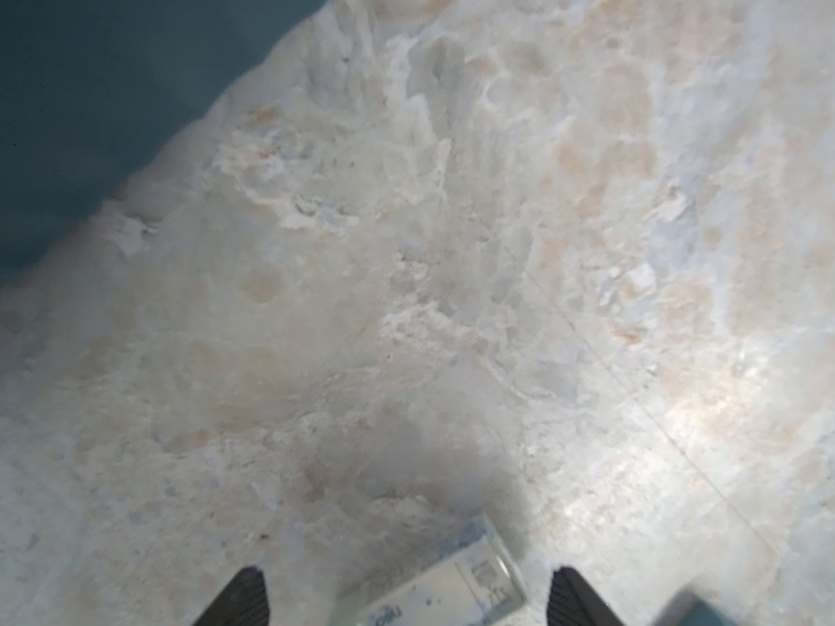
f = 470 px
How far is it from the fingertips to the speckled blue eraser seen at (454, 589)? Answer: approximately 0.4 inches
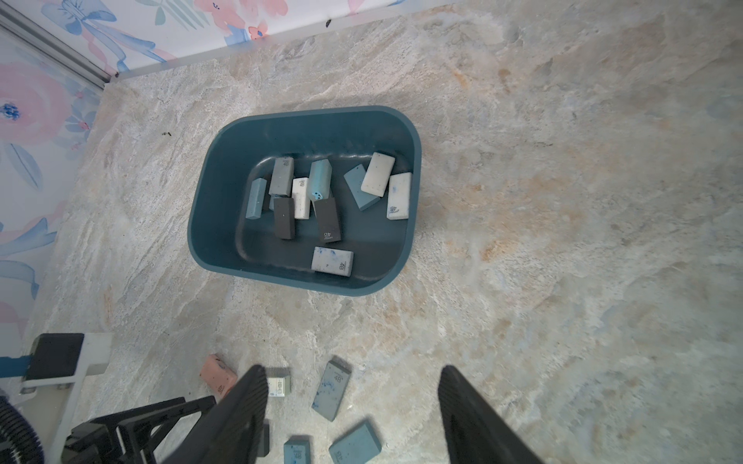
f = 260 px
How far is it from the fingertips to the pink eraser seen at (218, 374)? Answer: approximately 10.9 inches
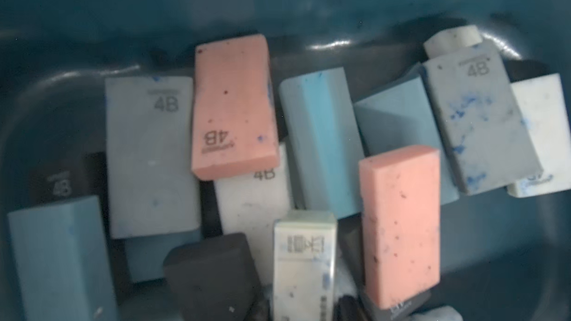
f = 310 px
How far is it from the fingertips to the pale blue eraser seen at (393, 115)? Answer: approximately 2.5 inches
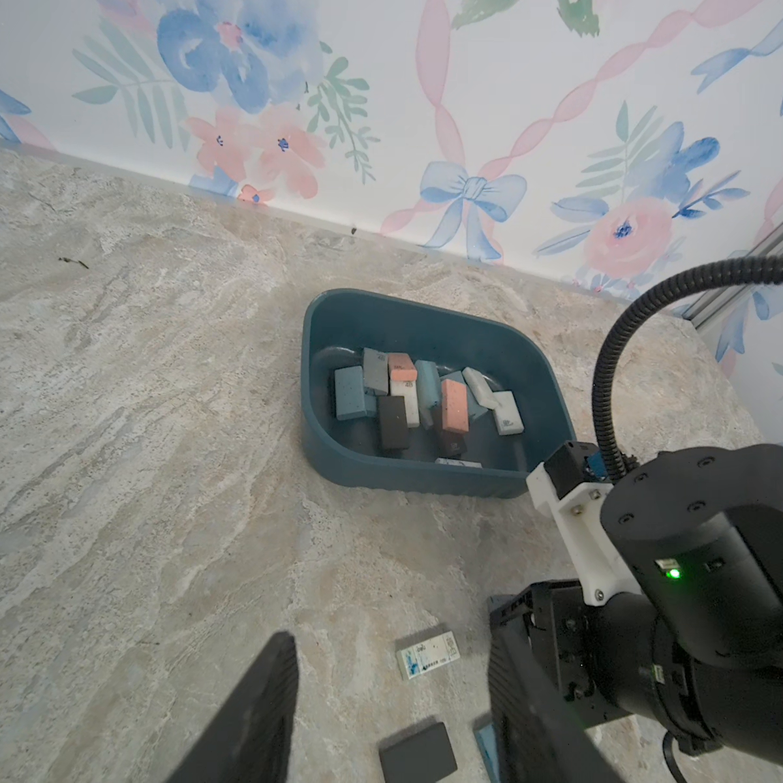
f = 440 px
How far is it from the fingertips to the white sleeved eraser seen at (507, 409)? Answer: approximately 14.9 inches
